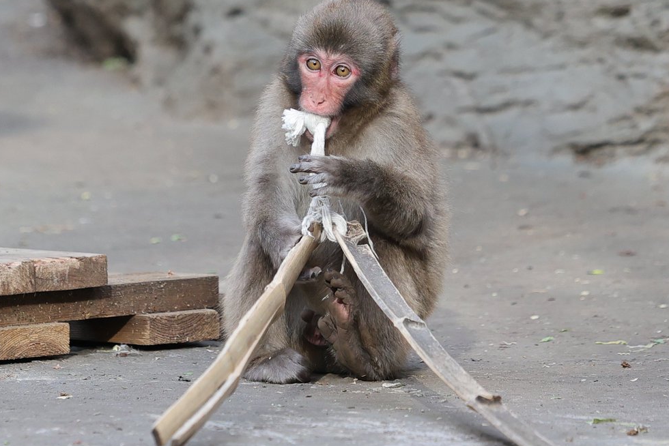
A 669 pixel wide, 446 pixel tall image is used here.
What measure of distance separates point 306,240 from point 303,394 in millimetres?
581

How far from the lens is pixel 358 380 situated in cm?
892

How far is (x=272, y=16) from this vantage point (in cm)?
2434

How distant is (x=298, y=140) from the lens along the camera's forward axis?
8624 millimetres

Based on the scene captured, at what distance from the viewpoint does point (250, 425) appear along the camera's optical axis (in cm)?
717

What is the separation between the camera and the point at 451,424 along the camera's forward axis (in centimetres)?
730

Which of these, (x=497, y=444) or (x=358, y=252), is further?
(x=358, y=252)

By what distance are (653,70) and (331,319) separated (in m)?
11.8

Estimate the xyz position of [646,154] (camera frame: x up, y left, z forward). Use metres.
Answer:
(0.60, -2.71, 19.92)

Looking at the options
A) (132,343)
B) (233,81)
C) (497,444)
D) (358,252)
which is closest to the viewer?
(497,444)

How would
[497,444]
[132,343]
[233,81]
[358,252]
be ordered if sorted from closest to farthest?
1. [497,444]
2. [358,252]
3. [132,343]
4. [233,81]

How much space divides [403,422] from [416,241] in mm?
1529

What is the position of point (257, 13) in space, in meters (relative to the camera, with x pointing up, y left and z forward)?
(2.24, 0.83, 24.51)

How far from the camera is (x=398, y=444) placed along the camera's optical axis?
6.73 meters

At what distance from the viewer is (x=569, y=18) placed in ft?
67.9

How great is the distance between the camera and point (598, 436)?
23.1ft

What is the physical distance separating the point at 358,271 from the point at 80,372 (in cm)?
178

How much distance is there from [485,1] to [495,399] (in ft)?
50.5

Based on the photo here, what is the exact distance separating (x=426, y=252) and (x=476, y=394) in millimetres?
2364

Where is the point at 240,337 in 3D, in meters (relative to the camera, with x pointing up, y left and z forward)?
(-0.35, 0.28, 6.92)

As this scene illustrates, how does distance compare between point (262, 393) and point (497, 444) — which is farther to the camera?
point (262, 393)

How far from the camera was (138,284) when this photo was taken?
9.99 m

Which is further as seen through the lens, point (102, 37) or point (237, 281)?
point (102, 37)
